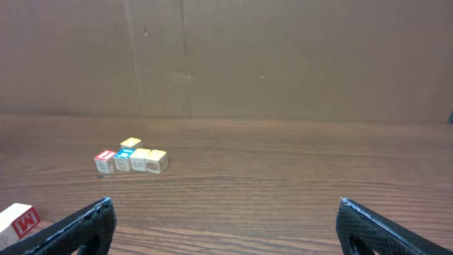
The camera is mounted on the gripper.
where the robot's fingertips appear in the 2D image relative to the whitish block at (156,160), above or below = below
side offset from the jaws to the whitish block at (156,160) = left by 5 inches
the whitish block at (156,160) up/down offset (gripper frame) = down by 6 inches
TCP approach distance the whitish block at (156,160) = 11 inches
